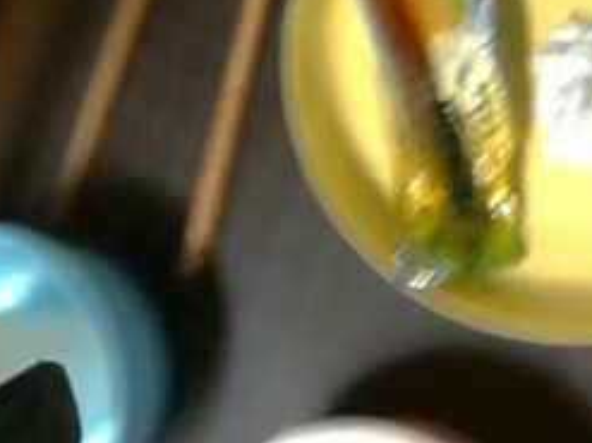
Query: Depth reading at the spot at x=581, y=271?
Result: Around 0.247 m
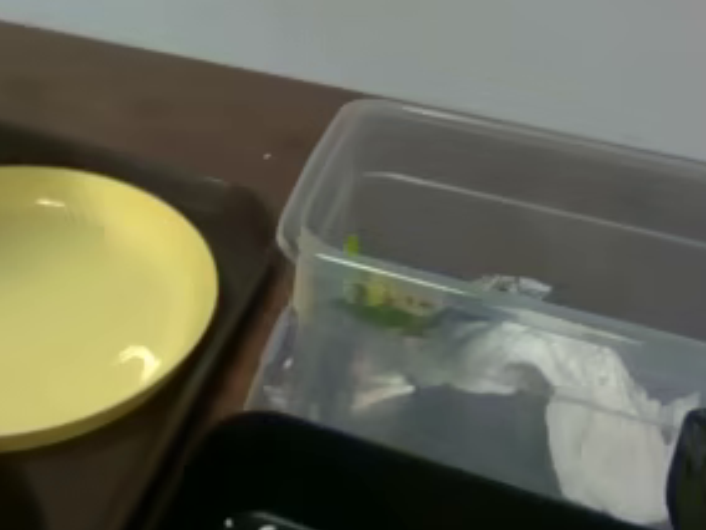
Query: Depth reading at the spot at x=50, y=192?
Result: Around 0.409 m
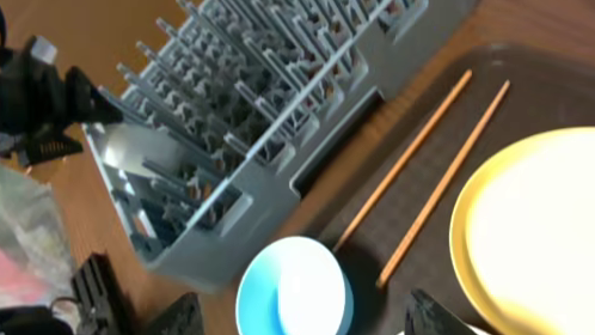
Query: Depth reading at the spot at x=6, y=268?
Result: Around 0.898 m
